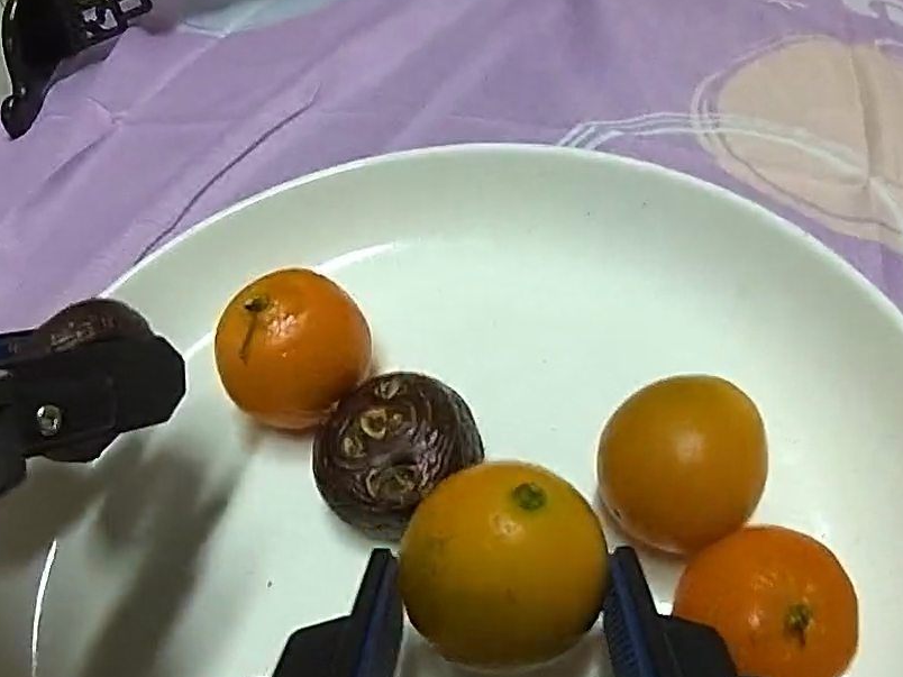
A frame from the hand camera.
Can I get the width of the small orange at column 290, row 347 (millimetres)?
Roughly 38 mm.

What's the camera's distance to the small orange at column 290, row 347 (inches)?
Depth: 6.1 in.

